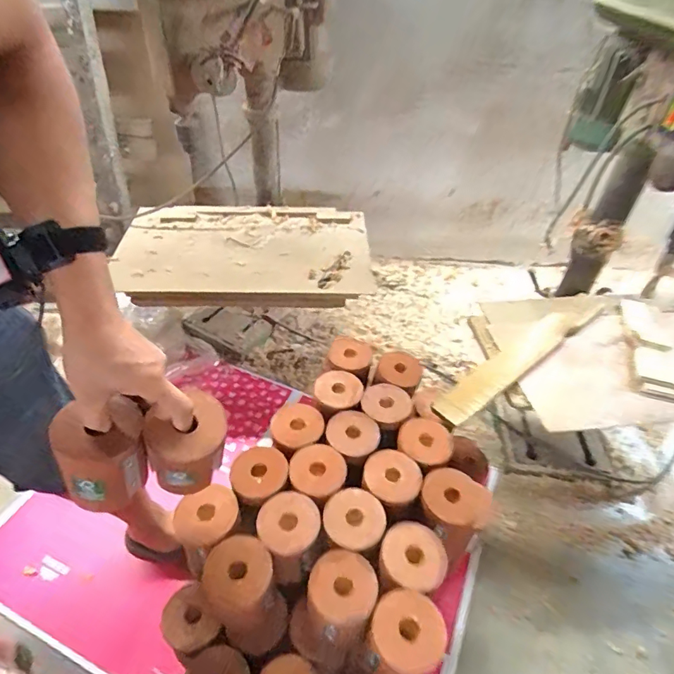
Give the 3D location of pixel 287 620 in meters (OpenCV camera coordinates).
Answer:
(-0.064, 0.363, 0.582)

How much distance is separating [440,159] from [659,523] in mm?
1182

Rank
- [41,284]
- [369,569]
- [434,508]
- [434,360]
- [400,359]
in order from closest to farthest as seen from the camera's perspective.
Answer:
[41,284]
[369,569]
[434,508]
[400,359]
[434,360]

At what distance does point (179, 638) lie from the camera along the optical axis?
558 millimetres

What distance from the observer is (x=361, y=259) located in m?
1.087

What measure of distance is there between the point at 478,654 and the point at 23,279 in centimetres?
93.3

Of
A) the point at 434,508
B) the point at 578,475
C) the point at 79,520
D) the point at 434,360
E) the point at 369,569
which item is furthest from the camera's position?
the point at 434,360

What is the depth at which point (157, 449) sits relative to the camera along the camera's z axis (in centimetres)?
43.0

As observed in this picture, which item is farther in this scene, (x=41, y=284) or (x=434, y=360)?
(x=434, y=360)

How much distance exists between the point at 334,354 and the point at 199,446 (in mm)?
379

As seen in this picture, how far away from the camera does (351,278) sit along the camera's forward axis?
3.386ft

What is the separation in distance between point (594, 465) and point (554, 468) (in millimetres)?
94

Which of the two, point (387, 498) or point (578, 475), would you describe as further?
point (578, 475)

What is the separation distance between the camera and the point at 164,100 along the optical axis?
123.5cm

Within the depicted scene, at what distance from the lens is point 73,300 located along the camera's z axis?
381mm

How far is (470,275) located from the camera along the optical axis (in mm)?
1646

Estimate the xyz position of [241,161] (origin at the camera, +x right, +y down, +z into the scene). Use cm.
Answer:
(-30.9, -56.9, 147.3)

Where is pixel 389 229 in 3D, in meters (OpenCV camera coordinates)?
(0.189, -0.384, 1.628)

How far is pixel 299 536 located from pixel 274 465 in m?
0.102

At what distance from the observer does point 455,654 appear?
0.829m

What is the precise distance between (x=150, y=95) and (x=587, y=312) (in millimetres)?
1235

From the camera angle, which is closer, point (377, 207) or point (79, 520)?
point (79, 520)

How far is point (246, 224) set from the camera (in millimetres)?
1150
